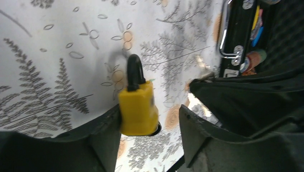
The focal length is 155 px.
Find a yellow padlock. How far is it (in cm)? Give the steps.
Position in the image: (138, 107)
Edge pixels: (136, 54), (141, 135)
Apparent size = √((141 - 136)² + (135 - 54)²) = 81 px
Physical size ≈ 6.5 cm
Distance from the camera = focal length · physical size / apparent size = 155 · 6.5 / 81 = 12.4 cm
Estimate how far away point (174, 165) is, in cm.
29.2
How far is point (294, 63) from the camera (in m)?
0.159
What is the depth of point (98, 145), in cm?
8.0
